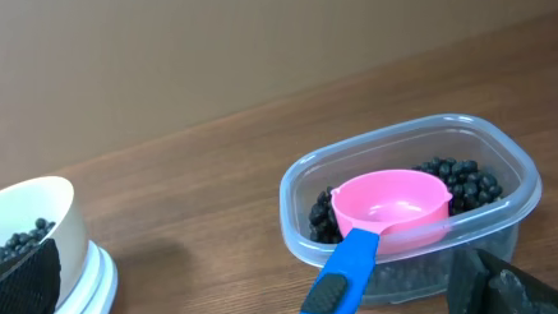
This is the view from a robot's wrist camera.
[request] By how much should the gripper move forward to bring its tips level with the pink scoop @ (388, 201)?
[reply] 17.5cm.
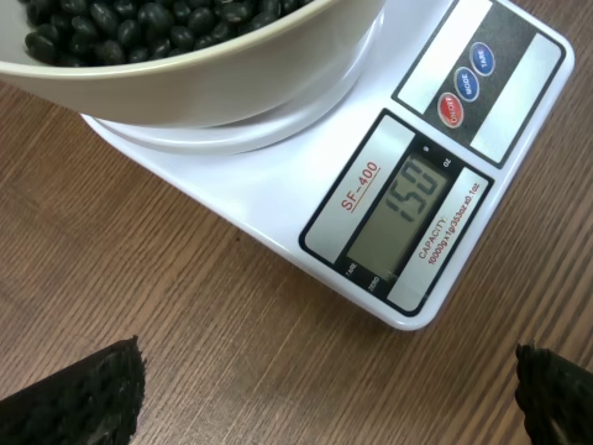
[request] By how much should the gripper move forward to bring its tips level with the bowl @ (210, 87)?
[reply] 2.9cm.
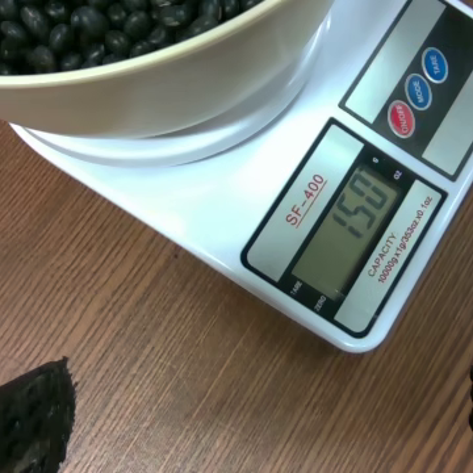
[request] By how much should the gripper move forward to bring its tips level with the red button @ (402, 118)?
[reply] 10.5cm.
